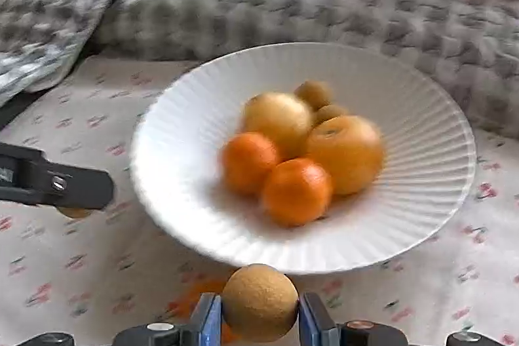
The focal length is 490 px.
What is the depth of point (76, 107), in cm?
40.4
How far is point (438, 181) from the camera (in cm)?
27.3
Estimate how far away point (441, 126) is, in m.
0.302
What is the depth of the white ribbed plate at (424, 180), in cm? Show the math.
True size ~ 20.8 cm
Edges: (131, 158), (475, 158)
Size in the image = 475 - 131 = 344 px
Depth = focal length * true size / size in the image = 490 * 20.8 / 344 = 29.6 cm
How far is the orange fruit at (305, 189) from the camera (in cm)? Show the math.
True size ~ 4.0 cm
Edges: (262, 201), (331, 183)
Size in the image = sqrt((331 - 262)**2 + (201 - 183)**2) = 71 px
Depth = focal length * true size / size in the image = 490 * 4.0 / 71 = 27.6 cm
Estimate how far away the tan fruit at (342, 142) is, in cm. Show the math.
True size ~ 4.6 cm
Edges: (326, 121), (371, 181)
Size in the image = sqrt((371 - 326)**2 + (181 - 121)**2) = 75 px
Depth = focal length * true size / size in the image = 490 * 4.6 / 75 = 30.1 cm
